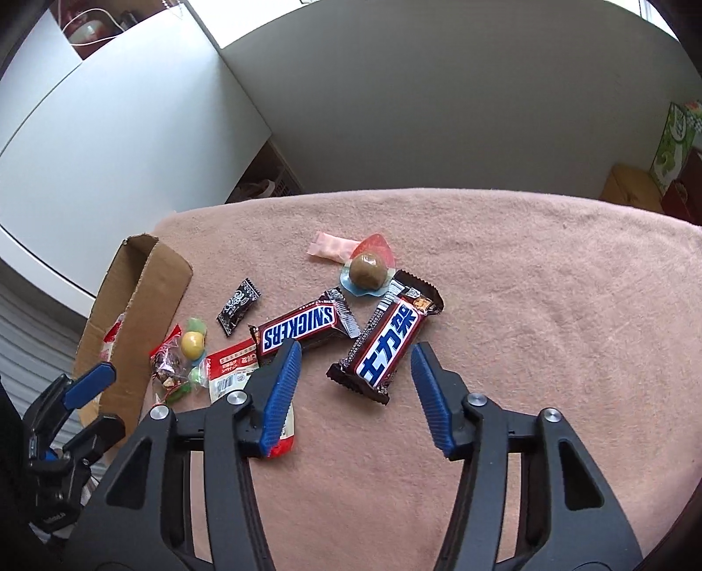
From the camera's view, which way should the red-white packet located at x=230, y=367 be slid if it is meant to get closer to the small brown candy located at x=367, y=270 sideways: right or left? right
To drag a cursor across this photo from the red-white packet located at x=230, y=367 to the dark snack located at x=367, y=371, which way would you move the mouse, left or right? right
